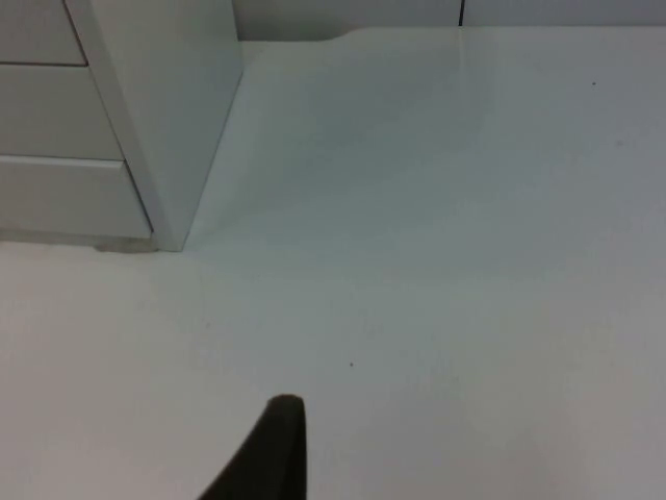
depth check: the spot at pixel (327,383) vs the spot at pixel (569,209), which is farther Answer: the spot at pixel (569,209)
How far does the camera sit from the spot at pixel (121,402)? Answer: approximately 43.3 cm
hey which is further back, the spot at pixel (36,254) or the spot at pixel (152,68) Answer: the spot at pixel (36,254)
